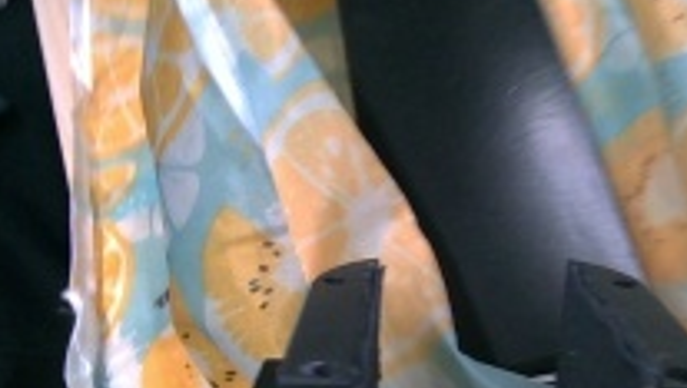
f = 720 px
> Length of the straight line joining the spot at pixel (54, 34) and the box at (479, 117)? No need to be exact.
I'd say 19 cm.
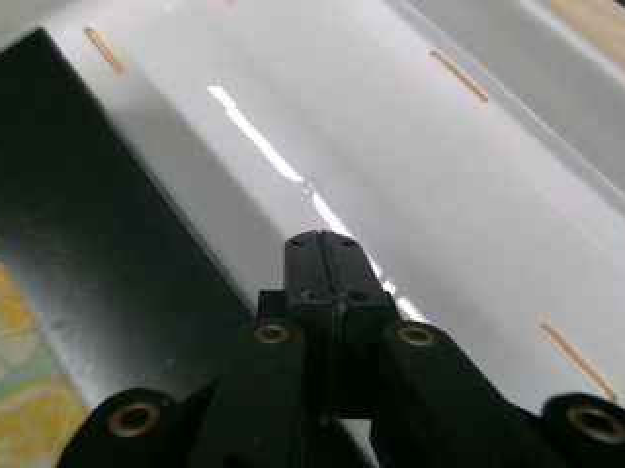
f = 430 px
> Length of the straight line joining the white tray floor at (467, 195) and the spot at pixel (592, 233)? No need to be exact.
I'd say 5 cm.
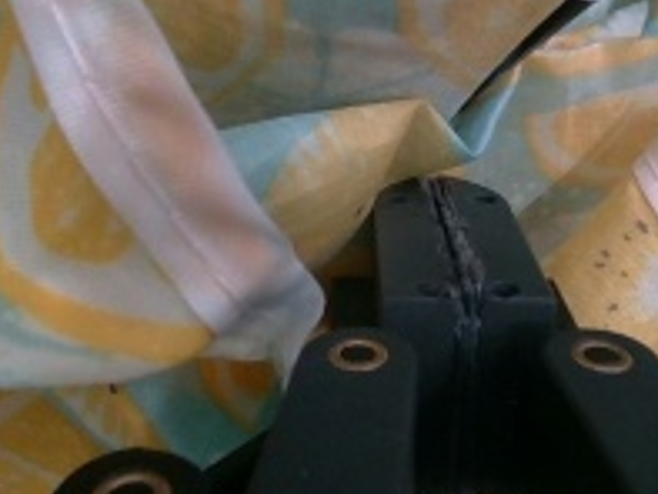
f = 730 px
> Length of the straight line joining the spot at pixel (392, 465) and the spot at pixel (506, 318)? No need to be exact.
I'd say 3 cm.
